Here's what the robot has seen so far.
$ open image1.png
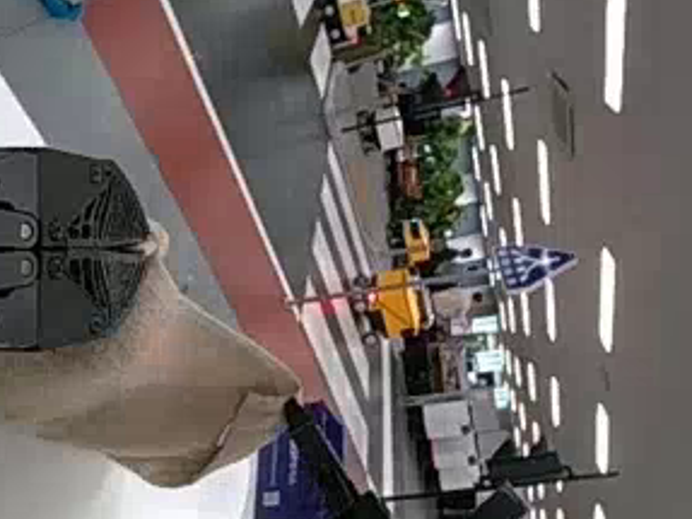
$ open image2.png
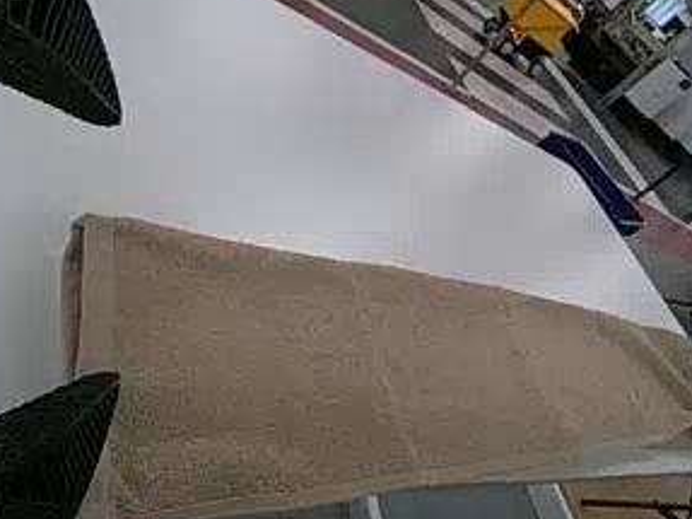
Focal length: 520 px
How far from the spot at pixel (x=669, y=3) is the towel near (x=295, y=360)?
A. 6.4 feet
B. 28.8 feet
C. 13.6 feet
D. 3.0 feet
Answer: B
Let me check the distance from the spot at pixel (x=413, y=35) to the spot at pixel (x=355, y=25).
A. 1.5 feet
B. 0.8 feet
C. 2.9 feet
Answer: C
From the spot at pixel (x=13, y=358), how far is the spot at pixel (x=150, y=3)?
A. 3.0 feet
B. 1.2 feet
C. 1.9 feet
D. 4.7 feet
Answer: B
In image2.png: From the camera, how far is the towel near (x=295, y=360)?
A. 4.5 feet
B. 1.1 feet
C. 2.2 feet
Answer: B
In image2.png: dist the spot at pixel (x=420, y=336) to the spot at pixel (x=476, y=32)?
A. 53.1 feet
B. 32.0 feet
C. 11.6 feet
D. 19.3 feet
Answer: D
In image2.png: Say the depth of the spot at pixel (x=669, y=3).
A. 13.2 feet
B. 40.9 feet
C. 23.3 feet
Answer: C
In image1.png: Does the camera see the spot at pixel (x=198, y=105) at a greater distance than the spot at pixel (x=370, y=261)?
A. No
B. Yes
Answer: A
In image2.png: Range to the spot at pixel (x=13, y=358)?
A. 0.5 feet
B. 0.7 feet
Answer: B
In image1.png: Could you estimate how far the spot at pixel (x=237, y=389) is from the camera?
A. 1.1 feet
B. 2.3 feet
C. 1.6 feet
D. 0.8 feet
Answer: C
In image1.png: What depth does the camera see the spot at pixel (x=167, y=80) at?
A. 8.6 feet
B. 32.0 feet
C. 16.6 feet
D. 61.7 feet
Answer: A
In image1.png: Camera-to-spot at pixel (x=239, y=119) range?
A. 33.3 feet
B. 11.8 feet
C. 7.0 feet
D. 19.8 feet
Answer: B
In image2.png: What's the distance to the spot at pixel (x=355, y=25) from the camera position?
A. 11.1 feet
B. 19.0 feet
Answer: A
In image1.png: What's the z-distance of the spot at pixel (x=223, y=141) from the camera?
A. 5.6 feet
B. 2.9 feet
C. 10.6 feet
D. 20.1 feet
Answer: C
